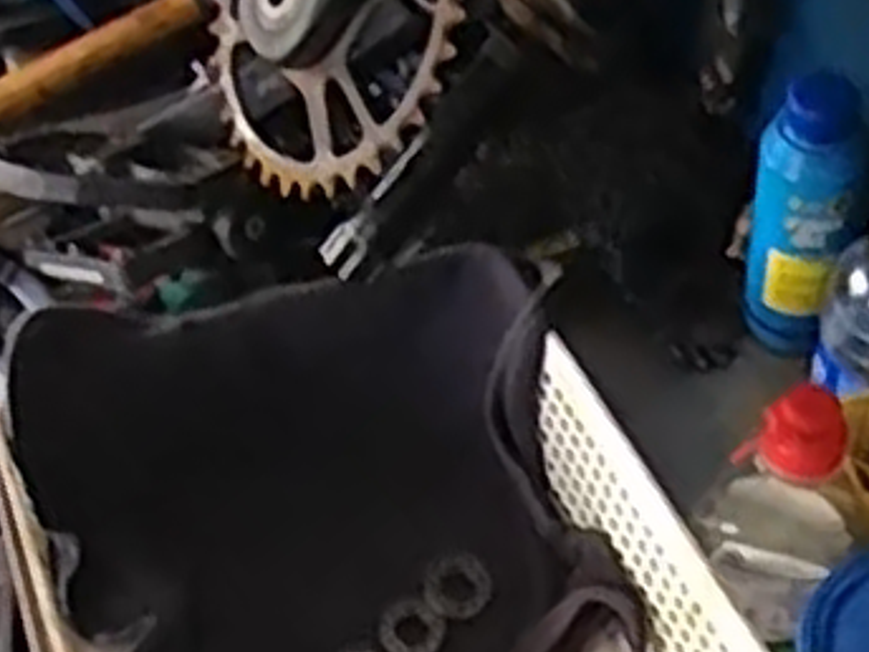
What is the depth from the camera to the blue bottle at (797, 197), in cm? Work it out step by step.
Opposite edges: (824, 71), (782, 354)
Actual span across the line of sight ~ 13.5 cm
Span in pixels = sqrt((824 - 782)**2 + (354 - 71)**2) = 286 px
Focal length ~ 1560 px
Depth = focal length * actual span / span in pixels = 1560 * 13.5 / 286 = 73.6 cm
